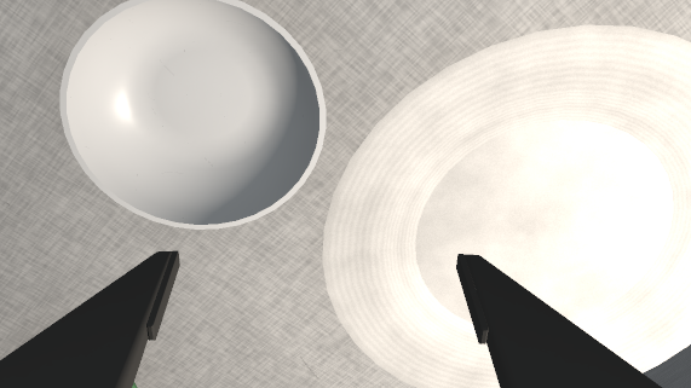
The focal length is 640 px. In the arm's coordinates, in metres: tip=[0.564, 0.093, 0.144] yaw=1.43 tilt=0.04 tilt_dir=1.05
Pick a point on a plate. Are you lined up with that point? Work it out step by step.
Plate: pixel (558, 200)
Going straight down, the gripper lands at: (303, 11)
Gap right in the picture ≈ 0.147 m
Gap up in the picture ≈ -0.108 m
Picture right, in the arm's axes = (cos(yaw), sin(yaw)) = (cos(1.43), sin(1.43)) = (0.140, 0.990)
Picture up, in the arm's axes = (-sin(yaw), cos(yaw)) = (-0.990, 0.140)
Move = gap right * picture right + gap up * picture up = 0.147 * (0.140, 0.990) + (-0.108) * (-0.990, 0.140) = (0.128, 0.130) m
Target = tip + move = (0.564, 0.093) + (0.128, 0.130) = (0.692, 0.223) m
Distance to move = sqrt(0.128^2 + 0.130^2) = 0.182 m
Lined up (within 0.02 m)? 0.182 >= 0.02, so no
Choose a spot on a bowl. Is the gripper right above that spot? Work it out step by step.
Bowl: pixel (193, 109)
Going straight down, the gripper lands at: (303, 11)
Gap right in the picture ≈ -0.058 m
Gap up in the picture ≈ -0.051 m
Picture right, in the arm's axes = (cos(yaw), sin(yaw)) = (cos(1.43), sin(1.43)) = (0.140, 0.990)
Picture up, in the arm's axes = (-sin(yaw), cos(yaw)) = (-0.990, 0.140)
Move = gap right * picture right + gap up * picture up = -0.058 * (0.140, 0.990) + (-0.051) * (-0.990, 0.140) = (0.042, -0.065) m
Target = tip + move = (0.564, 0.093) + (0.042, -0.065) = (0.606, 0.028) m
Distance to move = sqrt(0.042^2 + (-0.065)^2) = 0.077 m
Lined up (within 0.02 m)? 0.077 >= 0.02, so no
